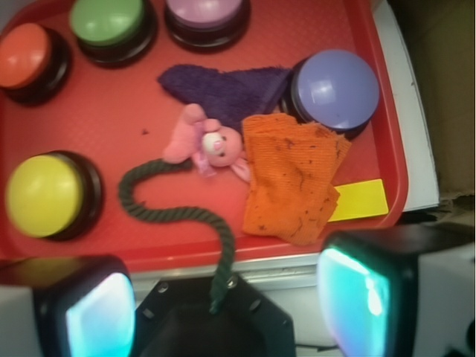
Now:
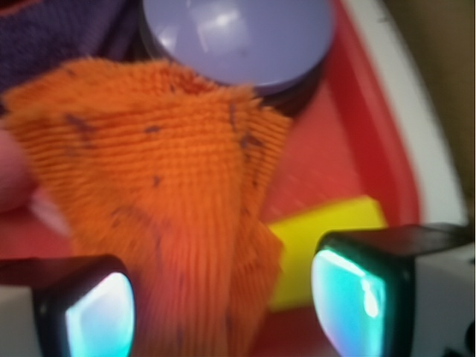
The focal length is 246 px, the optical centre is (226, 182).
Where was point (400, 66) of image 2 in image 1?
[415, 113]
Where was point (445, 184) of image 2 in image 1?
[429, 182]
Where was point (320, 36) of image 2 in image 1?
[369, 105]
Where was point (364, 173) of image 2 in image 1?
[382, 170]
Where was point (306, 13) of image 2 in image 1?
[364, 93]
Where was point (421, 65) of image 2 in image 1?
[429, 114]
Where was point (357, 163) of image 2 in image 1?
[380, 164]
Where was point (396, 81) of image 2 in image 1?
[411, 122]
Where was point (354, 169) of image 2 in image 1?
[378, 167]
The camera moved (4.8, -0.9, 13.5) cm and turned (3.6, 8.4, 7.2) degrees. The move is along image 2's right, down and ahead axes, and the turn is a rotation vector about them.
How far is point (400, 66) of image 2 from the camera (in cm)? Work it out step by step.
Same point in image 1: (415, 113)
Lens distortion: too large to triangulate
Depth by eye ≈ 13.4 cm
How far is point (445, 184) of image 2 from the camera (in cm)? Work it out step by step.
Same point in image 1: (429, 182)
Lens distortion: too large to triangulate
Depth by eye ≈ 12.3 cm
